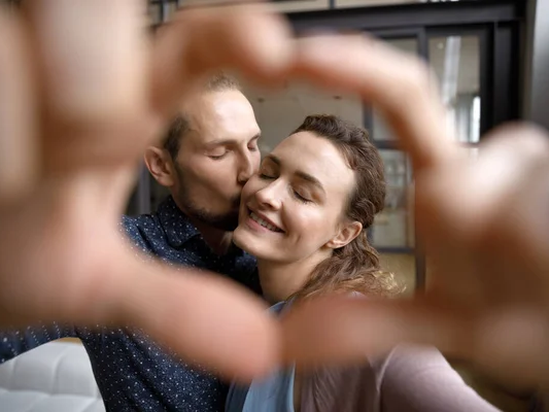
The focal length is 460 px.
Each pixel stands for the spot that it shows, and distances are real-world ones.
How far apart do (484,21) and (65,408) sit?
2.01 meters

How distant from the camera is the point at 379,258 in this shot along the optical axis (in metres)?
0.76

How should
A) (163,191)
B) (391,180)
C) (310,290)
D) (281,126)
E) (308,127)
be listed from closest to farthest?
(310,290) → (308,127) → (391,180) → (163,191) → (281,126)

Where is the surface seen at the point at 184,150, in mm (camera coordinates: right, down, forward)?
(-142, -87, 731)

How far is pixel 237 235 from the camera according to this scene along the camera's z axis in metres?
0.61

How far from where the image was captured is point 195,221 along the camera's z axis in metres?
0.71

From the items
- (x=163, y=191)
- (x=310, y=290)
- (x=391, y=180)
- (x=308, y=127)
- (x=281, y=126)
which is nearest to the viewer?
(x=310, y=290)

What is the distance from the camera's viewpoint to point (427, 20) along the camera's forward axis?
1.91 meters

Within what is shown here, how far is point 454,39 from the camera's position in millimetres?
2056

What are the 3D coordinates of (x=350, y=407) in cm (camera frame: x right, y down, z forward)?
(8, 21, 49)

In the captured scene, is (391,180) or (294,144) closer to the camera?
(294,144)

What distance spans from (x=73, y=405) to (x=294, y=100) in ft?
8.07

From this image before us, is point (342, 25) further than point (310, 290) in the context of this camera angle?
Yes

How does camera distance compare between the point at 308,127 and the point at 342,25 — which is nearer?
the point at 308,127

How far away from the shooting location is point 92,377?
1.27 m

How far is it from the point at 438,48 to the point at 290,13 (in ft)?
2.59

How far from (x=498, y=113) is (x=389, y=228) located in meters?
0.72

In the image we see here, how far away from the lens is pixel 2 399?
4.05 ft

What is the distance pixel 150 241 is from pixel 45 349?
0.95 metres

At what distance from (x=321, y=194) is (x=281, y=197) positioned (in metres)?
0.06

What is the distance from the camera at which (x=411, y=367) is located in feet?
1.35

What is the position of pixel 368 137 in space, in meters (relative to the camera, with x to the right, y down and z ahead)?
(0.14, -0.10, 0.71)

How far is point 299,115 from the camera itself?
11.3ft
